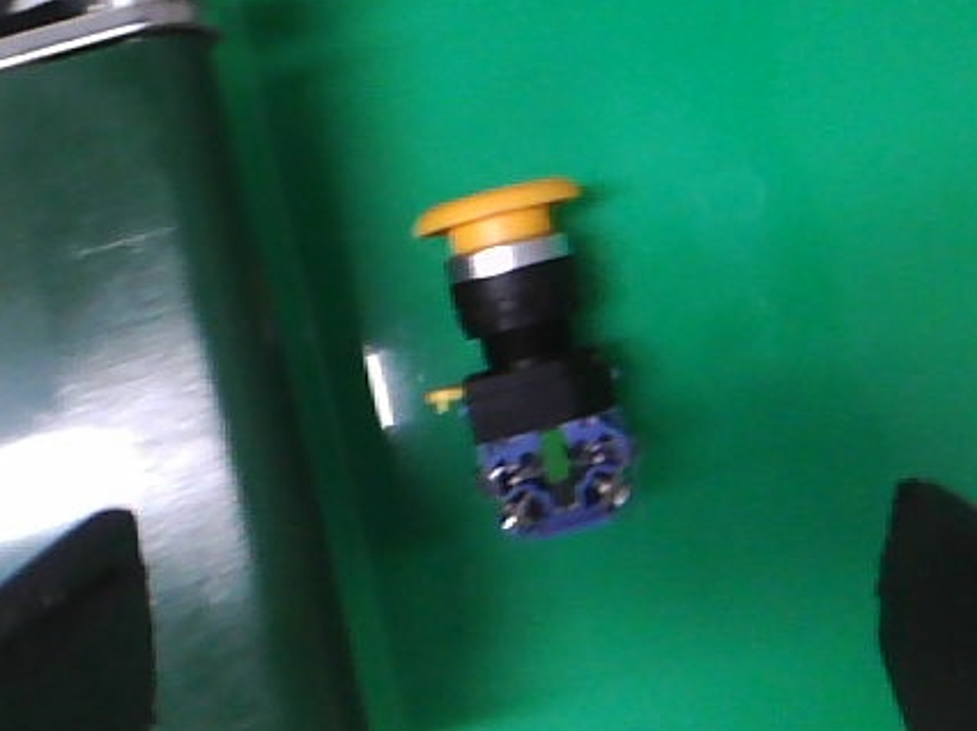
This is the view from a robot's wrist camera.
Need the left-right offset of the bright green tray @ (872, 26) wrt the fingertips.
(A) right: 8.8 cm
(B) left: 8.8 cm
A

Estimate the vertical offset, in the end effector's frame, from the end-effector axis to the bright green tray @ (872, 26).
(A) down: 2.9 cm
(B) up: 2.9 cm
B

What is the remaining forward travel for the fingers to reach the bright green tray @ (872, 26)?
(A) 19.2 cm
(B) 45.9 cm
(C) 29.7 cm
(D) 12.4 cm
A

